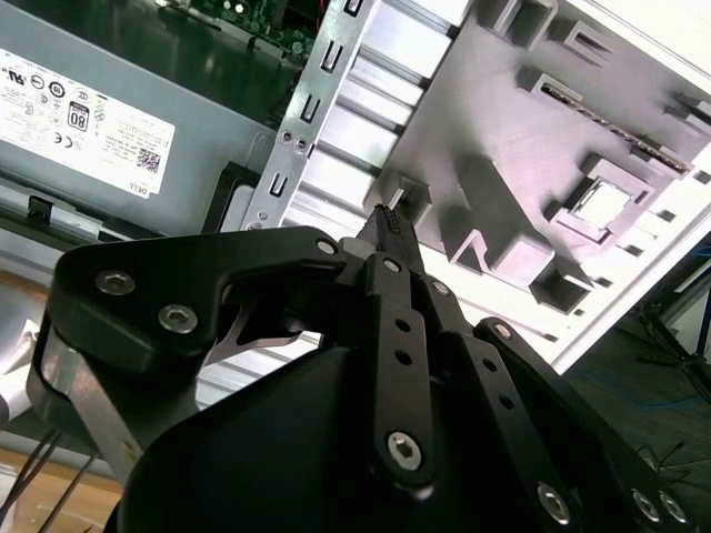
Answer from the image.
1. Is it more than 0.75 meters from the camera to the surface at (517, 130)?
No.
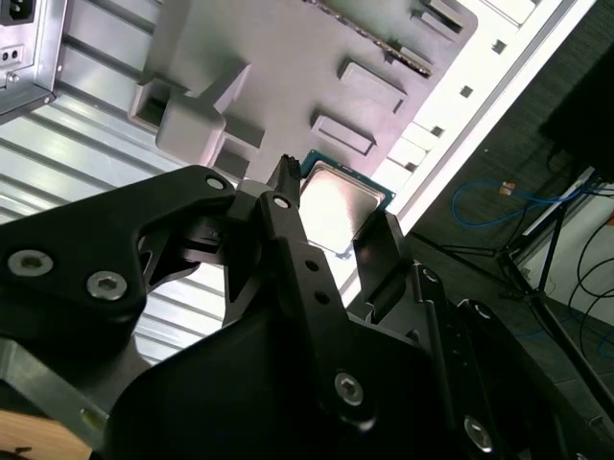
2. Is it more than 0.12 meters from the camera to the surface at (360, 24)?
Yes.
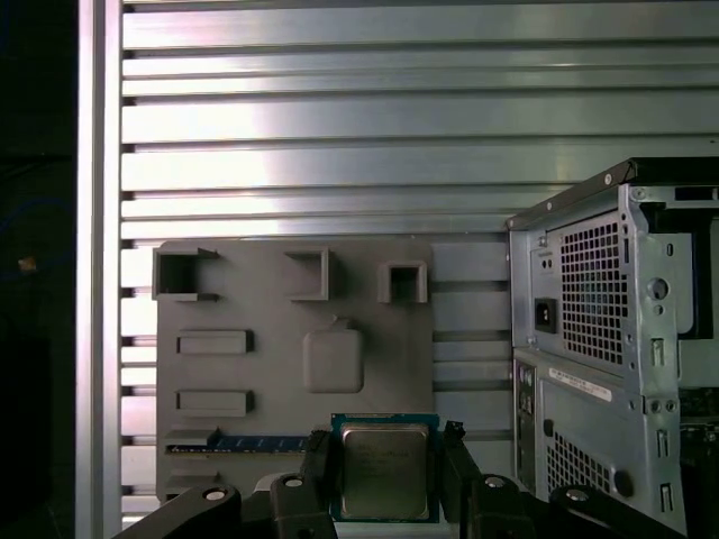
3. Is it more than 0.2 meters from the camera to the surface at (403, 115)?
Yes.
